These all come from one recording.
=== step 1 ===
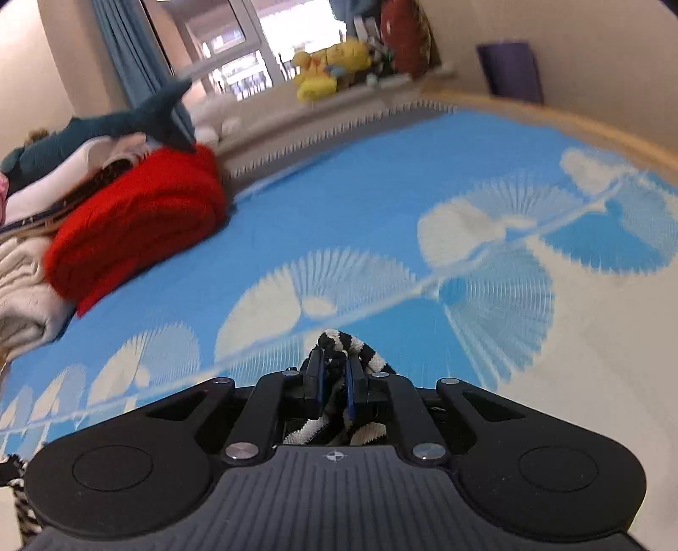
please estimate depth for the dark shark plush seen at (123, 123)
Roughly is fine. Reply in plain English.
The depth is 27 inches.
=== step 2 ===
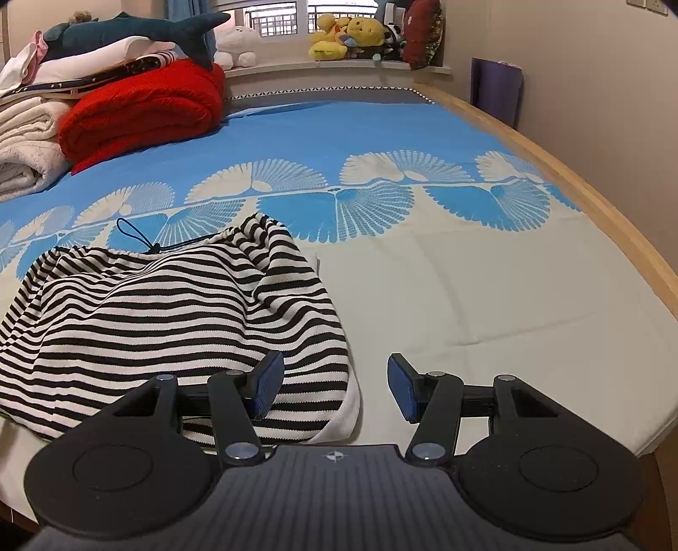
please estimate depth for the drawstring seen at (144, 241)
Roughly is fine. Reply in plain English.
It's roughly 18 inches from the lens.
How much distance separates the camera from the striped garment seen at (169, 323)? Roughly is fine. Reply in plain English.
About 11 inches from the camera.
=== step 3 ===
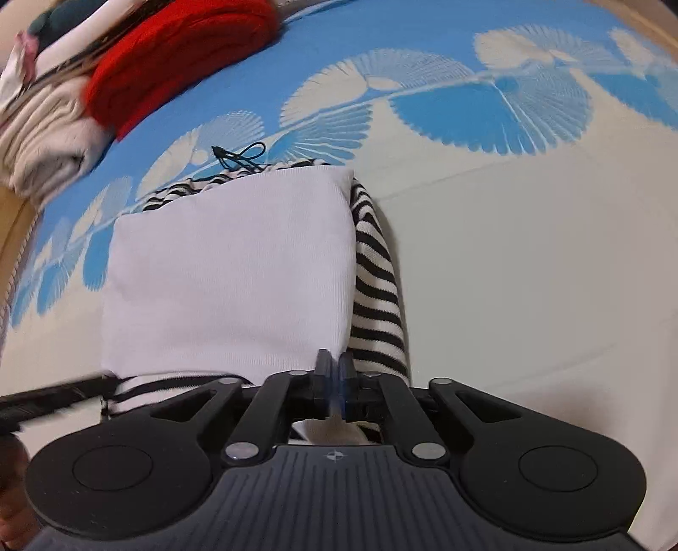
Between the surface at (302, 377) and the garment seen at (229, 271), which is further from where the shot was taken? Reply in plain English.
The farther one is the garment seen at (229, 271).
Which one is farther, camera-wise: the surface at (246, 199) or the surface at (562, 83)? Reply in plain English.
The farther one is the surface at (562, 83).
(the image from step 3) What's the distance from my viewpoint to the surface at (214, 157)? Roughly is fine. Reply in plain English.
Roughly 17 inches from the viewpoint.
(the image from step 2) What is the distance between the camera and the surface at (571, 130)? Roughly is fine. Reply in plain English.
Estimated at 31 inches.
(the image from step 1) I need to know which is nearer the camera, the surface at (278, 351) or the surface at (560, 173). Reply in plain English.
Looks like the surface at (278, 351).
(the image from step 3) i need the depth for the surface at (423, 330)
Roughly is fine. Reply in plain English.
The camera is 9 inches from the surface at (423, 330).
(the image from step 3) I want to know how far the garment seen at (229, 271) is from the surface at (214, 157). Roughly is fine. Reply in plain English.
They're about 13 inches apart.
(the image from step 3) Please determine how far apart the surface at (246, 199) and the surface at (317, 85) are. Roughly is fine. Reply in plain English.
I'd say 13 inches.
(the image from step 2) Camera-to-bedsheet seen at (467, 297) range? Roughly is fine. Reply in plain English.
About 14 inches.
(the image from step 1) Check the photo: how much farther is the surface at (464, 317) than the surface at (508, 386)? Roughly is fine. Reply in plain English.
Roughly 3 inches farther from the camera.
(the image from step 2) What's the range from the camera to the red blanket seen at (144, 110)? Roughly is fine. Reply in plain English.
Somewhere near 28 inches.
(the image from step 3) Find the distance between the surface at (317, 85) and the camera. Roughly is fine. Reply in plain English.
I'd estimate 17 inches.
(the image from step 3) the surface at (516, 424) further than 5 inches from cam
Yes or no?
No
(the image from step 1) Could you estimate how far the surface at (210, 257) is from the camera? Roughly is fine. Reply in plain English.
I'd say 25 inches.
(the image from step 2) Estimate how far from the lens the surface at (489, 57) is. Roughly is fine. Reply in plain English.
Maybe 42 inches.
